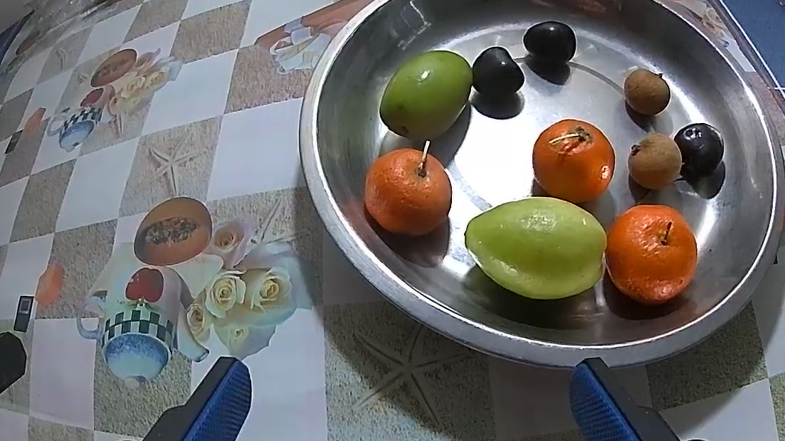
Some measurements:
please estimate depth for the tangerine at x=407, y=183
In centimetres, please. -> Around 17.1 cm.
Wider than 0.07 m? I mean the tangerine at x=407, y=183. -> No.
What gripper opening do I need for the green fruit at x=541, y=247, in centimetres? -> Around 5.2 cm.
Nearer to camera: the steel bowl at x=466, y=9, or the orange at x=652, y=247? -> The orange.
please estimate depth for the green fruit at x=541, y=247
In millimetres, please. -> Around 150 mm.
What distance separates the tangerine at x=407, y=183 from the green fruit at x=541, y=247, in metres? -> Around 0.058 m.
